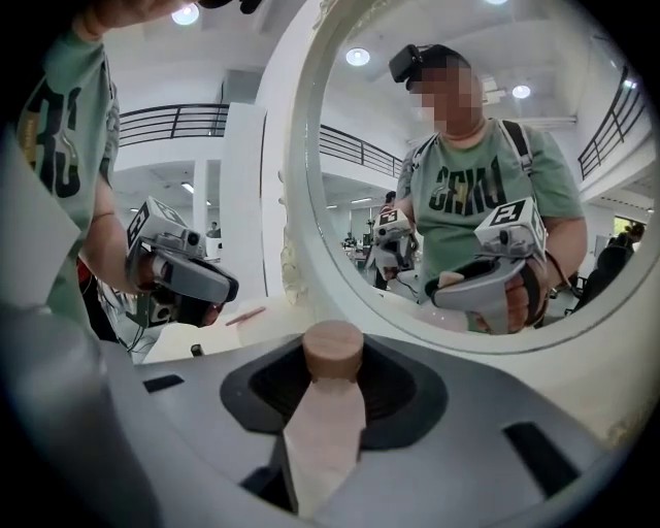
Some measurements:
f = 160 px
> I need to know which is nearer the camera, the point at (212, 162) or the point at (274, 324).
the point at (274, 324)
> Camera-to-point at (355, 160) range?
roughly 346.6cm
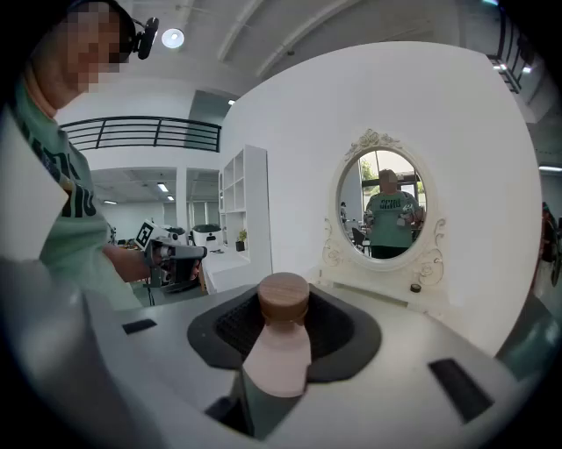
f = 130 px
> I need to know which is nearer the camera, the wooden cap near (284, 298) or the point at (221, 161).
the wooden cap near (284, 298)
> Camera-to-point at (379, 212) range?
roughly 58.9cm
